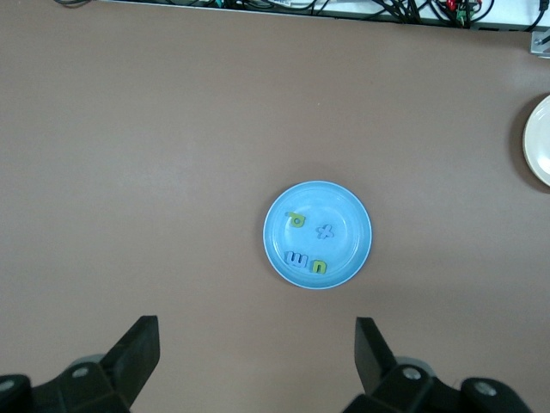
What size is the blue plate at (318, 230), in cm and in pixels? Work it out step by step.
Actual size ~ 20.0 cm
Edges: (263, 234), (371, 234)
Size in the image = 371 - 263 = 108 px
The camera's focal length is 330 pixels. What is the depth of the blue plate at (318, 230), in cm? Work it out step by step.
Distance = focal length * actual size / size in the image = 330 * 20.0 / 108 = 61.1 cm
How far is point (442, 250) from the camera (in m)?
0.642
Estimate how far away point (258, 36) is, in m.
0.641
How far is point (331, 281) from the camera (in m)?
0.620
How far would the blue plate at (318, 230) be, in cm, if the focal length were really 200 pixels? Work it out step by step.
Distance = focal length * actual size / size in the image = 200 * 20.0 / 108 = 37.0 cm
